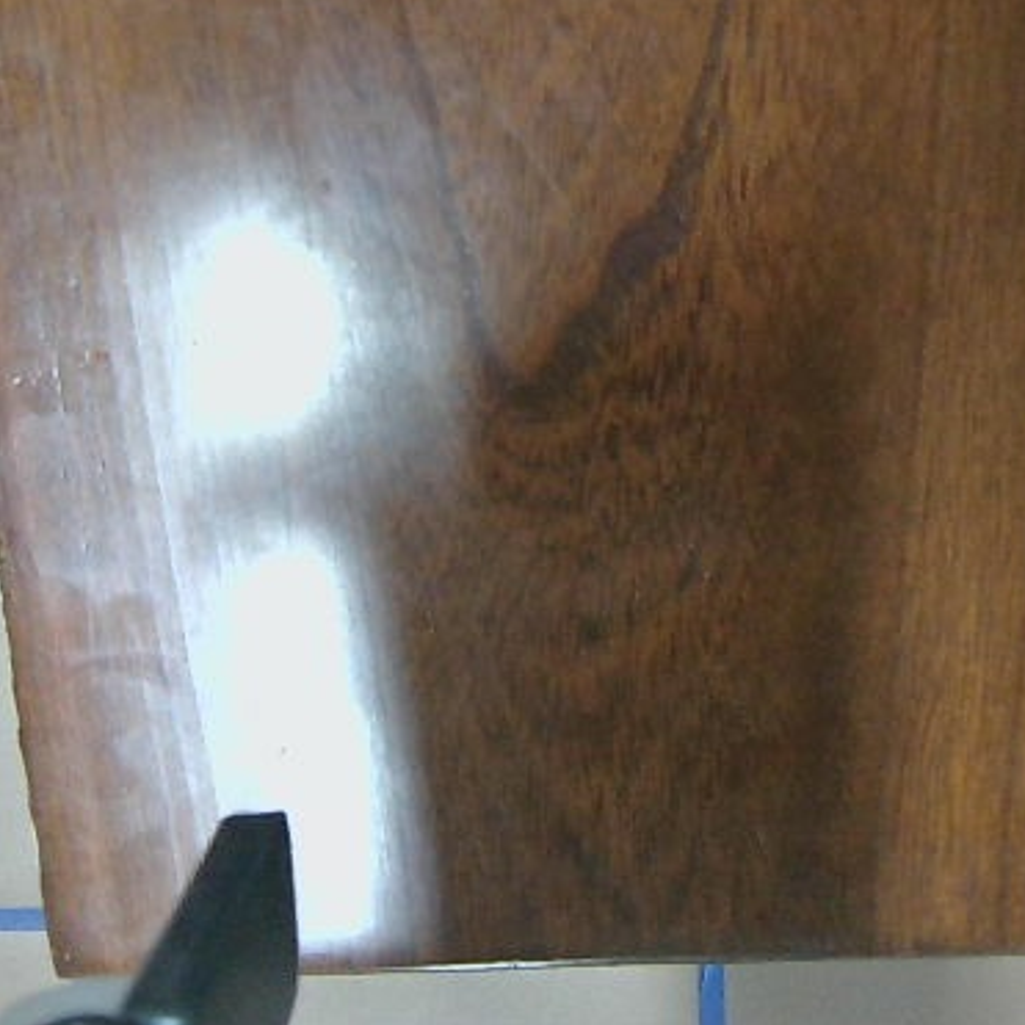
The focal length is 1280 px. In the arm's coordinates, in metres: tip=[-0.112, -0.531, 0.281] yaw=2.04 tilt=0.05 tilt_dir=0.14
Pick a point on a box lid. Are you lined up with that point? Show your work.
Box lid: at (653, 341)
Going straight down, the gripper lands at: (652, 617)
Error right in the picture ≈ 0.001 m
Error up in the picture ≈ 0.051 m
Picture right, in the arm's axes = (cos(yaw), sin(yaw)) = (cos(2.04), sin(2.04)) = (-0.452, 0.892)
Picture up, in the arm's axes = (-sin(yaw), cos(yaw)) = (-0.892, -0.452)
Move = error right * picture right + error up * picture up = 0.001 * (-0.452, 0.892) + 0.051 * (-0.892, -0.452) = (-0.046, -0.022) m
New position = tip + move = (-0.112, -0.531) + (-0.046, -0.022) = (-0.158, -0.553) m
Length of the move = sqrt((-0.046)^2 + (-0.022)^2) = 0.051 m
Lined up (within 0.02 m)? 0.051 >= 0.02, so no
